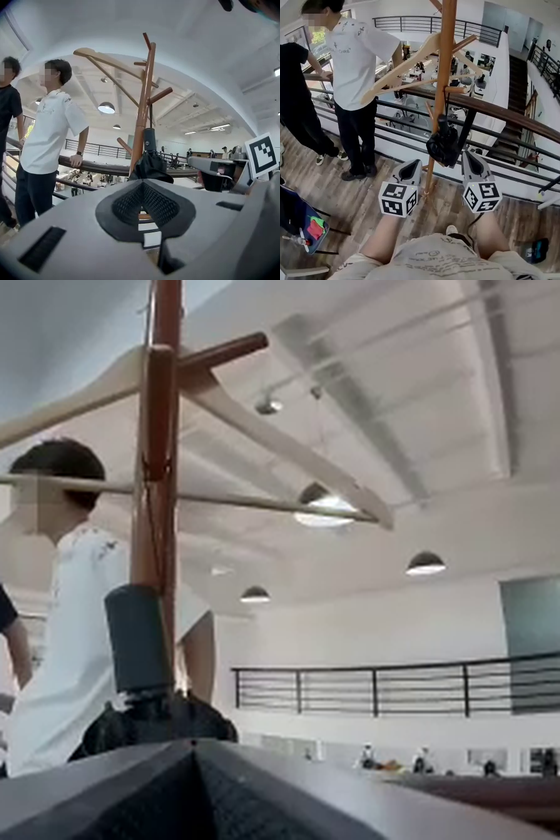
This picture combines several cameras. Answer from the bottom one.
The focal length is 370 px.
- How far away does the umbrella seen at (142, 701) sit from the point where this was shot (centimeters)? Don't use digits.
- eighteen centimetres
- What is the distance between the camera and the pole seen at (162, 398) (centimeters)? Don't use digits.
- twenty-one centimetres
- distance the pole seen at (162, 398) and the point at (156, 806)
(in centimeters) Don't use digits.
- twenty-one centimetres
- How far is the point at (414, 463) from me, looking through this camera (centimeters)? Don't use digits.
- four hundred seventy-six centimetres
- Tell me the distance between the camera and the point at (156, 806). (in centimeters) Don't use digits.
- eight centimetres
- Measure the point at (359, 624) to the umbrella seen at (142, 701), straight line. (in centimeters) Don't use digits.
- six hundred forty centimetres
